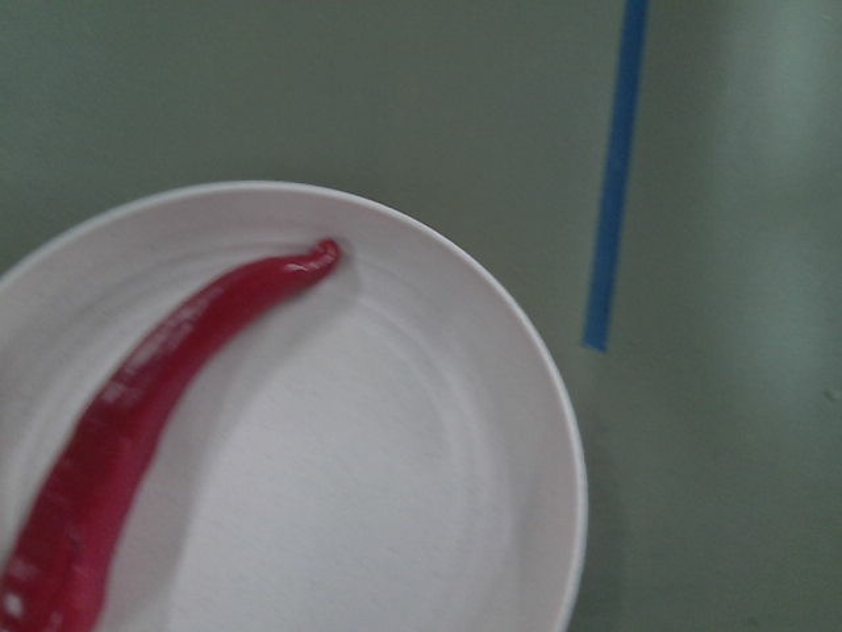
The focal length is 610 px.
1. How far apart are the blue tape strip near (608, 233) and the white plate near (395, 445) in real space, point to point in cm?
12.0 centimetres.
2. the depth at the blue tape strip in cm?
24.9 centimetres.
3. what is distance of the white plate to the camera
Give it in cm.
22.0 centimetres.
